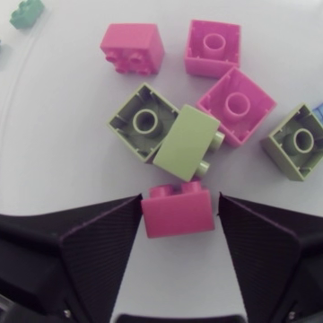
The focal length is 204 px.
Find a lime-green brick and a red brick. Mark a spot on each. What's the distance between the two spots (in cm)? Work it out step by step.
Lime-green brick: pixel (188, 143), depth ≈ 9.2 cm
Red brick: pixel (180, 211), depth ≈ 9.2 cm
Gap in the image plane ≈ 3.2 cm
Depth gap = 9.2 - 9.2 = 0.0 cm
Distance = sqrt(gap in the image plane^2 + depth gap^2) = sqrt(3.2^2 + 0.0^2) = 3.2 cm
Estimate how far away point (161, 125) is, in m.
0.109
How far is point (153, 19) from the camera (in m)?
0.137
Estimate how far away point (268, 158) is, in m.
0.116
